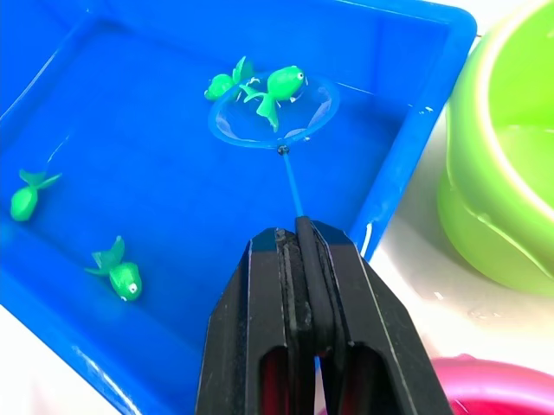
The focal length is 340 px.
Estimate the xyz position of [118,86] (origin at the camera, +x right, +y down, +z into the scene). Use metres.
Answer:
(-0.119, -0.089, 0.251)

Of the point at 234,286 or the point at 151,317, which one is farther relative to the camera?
the point at 151,317

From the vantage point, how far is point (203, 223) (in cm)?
19.6

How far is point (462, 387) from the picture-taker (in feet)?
0.326

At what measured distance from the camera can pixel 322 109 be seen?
0.189 m

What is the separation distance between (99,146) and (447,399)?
0.247m

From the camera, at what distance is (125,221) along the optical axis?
20.8 centimetres

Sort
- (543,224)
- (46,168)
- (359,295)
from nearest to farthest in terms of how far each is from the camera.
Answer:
(359,295) < (543,224) < (46,168)

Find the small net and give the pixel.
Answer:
[272,111]

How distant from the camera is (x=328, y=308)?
2.42 inches

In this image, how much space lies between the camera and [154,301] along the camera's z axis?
0.186m

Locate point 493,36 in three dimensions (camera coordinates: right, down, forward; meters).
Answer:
(0.074, -0.057, 0.114)

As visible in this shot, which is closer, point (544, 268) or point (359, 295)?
point (359, 295)

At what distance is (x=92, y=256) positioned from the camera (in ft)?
0.648

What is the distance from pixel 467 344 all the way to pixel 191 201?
6.46 inches

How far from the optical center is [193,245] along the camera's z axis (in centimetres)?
19.3

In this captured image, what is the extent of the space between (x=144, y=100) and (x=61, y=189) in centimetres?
8.3
